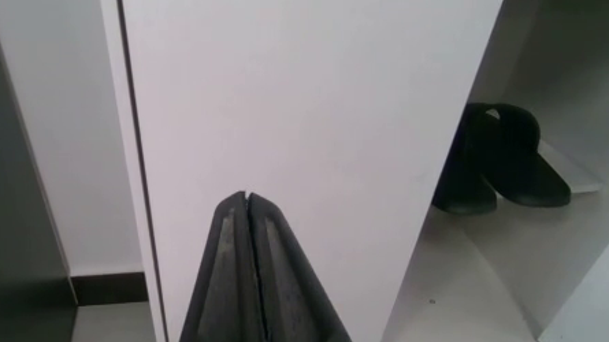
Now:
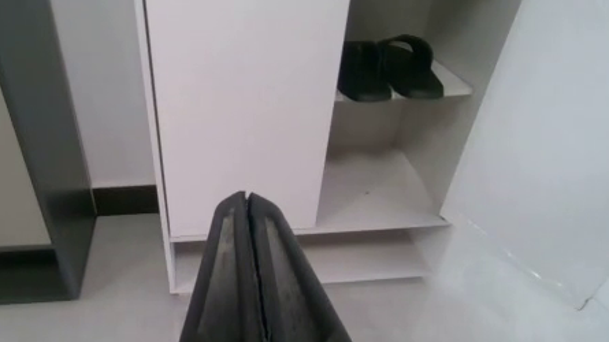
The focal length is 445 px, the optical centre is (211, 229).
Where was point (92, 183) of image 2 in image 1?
[70, 271]
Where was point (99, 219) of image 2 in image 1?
[81, 310]
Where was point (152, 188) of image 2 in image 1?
[143, 274]
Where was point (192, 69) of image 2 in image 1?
[209, 187]
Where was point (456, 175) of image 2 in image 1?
[571, 298]
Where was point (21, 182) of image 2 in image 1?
out of view
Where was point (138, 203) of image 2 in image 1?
[130, 290]
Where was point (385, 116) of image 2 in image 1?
hidden
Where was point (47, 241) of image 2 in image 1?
out of view
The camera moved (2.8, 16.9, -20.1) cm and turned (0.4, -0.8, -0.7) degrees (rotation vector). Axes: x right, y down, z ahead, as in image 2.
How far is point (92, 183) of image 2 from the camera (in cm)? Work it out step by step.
Match in image 1: (70, 271)
Lens distortion: small
Without the rotation = (70, 271) rotated by (-0.4, 0.8, 0.7) degrees = (76, 272)
Parallax in y = 272 - 183 = 89 px
Pixels from centre = 272 - 229 = 43 px
Depth = (focal length · move down - pixels from centre · move ahead) / parallax = (445 · 16.9 - 43 · (-20.1)) / 89 = (7520.5 - (-864.3)) / 89 = 8384.8 / 89 = 94.2 cm
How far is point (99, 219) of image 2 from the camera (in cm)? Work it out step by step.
Match in image 1: (81, 310)
Lens distortion: small
Without the rotation = (81, 310) rotated by (-0.4, 0.8, 0.7) degrees = (87, 311)
Parallax in y = 311 - 219 = 92 px
Pixels from centre = 311 - 229 = 82 px
Depth = (focal length · move down - pixels from centre · move ahead) / parallax = (445 · 16.9 - 82 · (-20.1)) / 92 = (7520.5 - (-1648.2)) / 92 = 9168.7 / 92 = 99.7 cm
